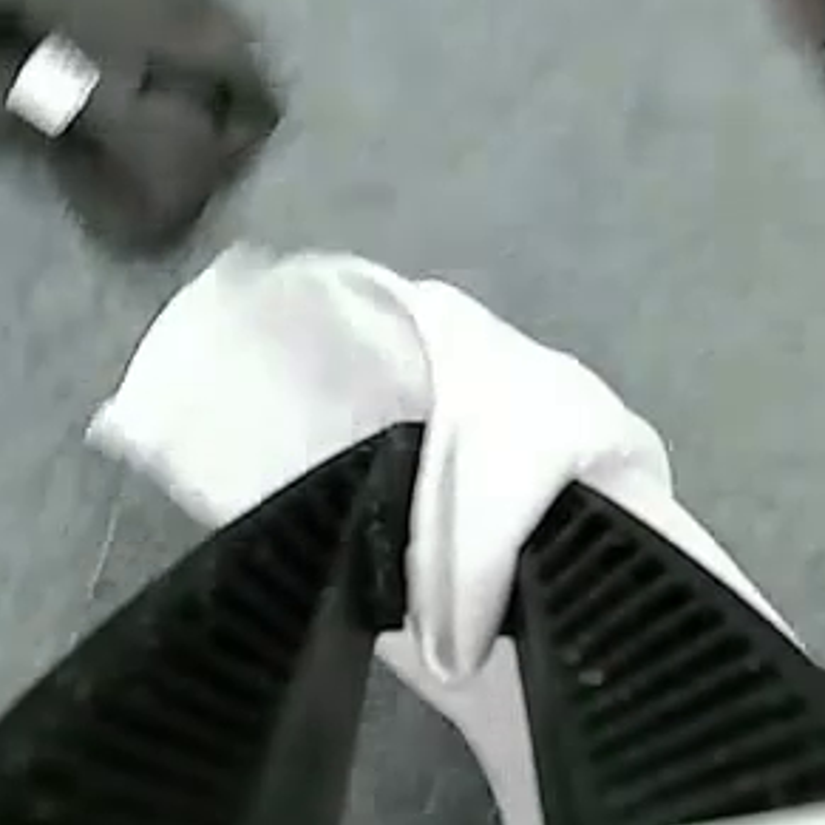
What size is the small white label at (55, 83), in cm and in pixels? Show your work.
Physical span: about 2.1 cm
Endpoints: (29, 123), (78, 50)
Span in pixels = sqrt((78 - 29)^2 + (123 - 50)^2) = 88 px
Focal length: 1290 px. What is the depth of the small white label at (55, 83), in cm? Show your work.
Distance = focal length * physical span / span in pixels = 1290 * 2.1 / 88 = 30.8 cm
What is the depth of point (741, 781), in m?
0.085
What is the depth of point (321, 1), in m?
0.384
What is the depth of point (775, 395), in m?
0.428
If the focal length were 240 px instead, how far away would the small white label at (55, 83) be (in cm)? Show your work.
Distance = focal length * physical span / span in pixels = 240 * 2.1 / 88 = 5.7 cm
